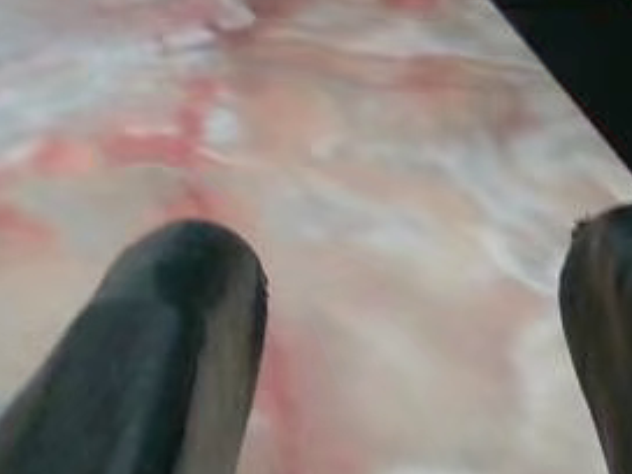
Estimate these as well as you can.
The additional distance from the camera to point column 324, row 275, beyond point column 284, row 393, is 4.8 cm.
